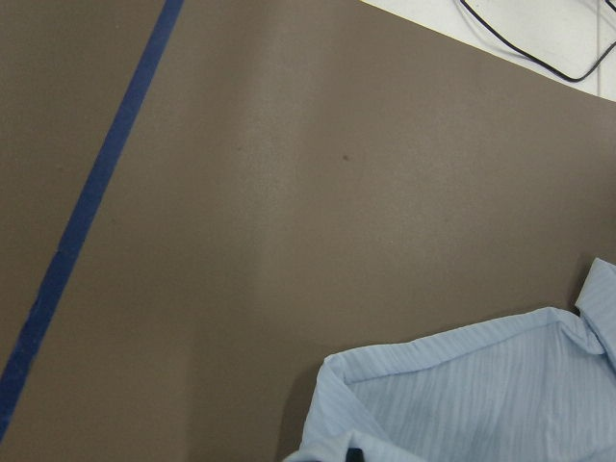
Looking through the camera, point column 199, row 270 is about 0.222 m away.
The camera sees point column 293, row 110 at a depth of 0.262 m.
When point column 164, row 429 and point column 360, row 41 are compared by distance to the camera, the closer is point column 164, row 429.
In the real scene, point column 360, row 41 and point column 199, row 270 are separated by 0.180 m, point to point.
The distance between the lens and point column 162, row 59 is 0.249 m.
The range from the camera to point column 305, row 238 is 0.242 m.
The distance between the lens and point column 564, row 193 is 0.298 m.
